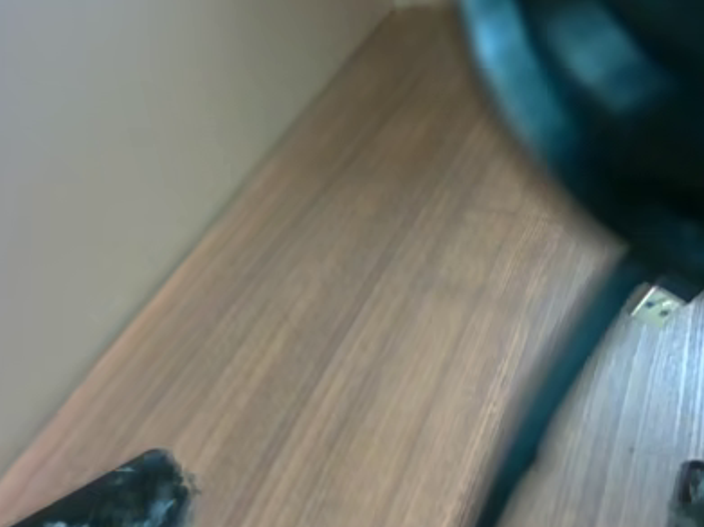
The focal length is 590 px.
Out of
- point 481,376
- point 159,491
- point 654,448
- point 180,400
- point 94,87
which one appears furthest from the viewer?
point 94,87

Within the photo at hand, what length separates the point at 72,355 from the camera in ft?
1.862

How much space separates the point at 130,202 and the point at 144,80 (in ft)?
0.389

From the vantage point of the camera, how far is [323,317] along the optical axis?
0.539m

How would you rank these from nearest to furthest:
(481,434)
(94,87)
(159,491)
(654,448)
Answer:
(159,491) → (654,448) → (481,434) → (94,87)

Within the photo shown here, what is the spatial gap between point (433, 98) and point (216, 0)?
0.273 meters

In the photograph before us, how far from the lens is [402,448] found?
0.422 metres

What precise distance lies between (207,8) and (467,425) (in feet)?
1.682

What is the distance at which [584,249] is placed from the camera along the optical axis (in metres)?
0.500

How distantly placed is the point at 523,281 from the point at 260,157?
1.291 feet

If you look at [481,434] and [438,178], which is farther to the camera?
[438,178]

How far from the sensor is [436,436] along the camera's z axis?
0.421 meters

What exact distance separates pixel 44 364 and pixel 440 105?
0.511 meters

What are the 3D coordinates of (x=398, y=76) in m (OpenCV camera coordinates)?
(0.067, -0.260, 0.814)

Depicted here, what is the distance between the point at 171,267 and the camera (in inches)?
25.75

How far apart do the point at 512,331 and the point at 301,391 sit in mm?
179

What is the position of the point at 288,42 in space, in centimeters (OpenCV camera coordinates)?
(-7.7, -28.3, 77.0)

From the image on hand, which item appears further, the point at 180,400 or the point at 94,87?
the point at 94,87

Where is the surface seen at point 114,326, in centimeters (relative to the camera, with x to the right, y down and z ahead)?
(-22.8, 6.2, 60.3)

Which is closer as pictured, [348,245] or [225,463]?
[225,463]

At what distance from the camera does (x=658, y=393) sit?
386 millimetres

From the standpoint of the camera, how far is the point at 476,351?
46.1 centimetres

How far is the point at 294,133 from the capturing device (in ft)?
2.563
